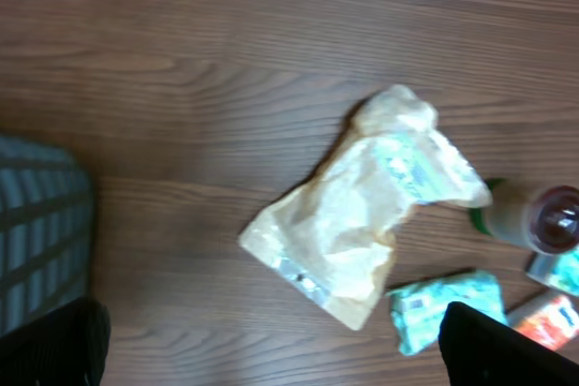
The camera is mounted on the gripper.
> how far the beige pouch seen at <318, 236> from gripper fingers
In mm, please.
250 mm
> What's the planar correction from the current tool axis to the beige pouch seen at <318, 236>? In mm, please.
47 mm right; 115 mm down
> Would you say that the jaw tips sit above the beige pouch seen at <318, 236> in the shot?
no
